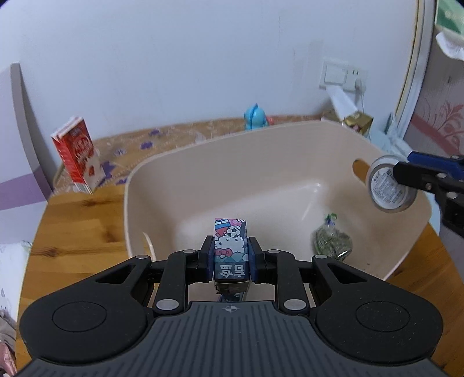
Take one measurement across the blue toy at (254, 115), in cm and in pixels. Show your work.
Physical size ≈ 4.5 cm
Edges: (244, 119), (264, 113)
Apparent size = √((264 − 244)² + (119 − 113)²) = 21 px
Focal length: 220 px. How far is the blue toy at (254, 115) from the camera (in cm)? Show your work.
Depth = focal length × physical size / apparent size = 220 × 4.5 / 21 = 47.1 cm
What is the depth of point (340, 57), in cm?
46.1
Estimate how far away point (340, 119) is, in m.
0.421
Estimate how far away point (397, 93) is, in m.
0.563
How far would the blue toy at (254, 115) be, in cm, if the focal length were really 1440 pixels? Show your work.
Depth = focal length × physical size / apparent size = 1440 × 4.5 / 21 = 308.6 cm
